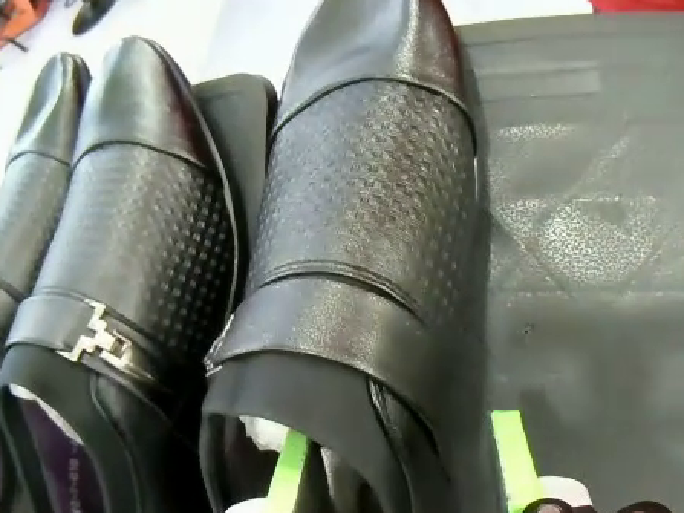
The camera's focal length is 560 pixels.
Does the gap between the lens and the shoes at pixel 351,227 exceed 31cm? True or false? False.
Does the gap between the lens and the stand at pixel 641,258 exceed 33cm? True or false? False.
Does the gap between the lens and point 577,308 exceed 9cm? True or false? True.
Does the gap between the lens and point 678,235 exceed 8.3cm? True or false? True.
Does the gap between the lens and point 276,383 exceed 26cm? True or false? False.
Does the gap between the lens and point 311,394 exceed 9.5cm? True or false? True.
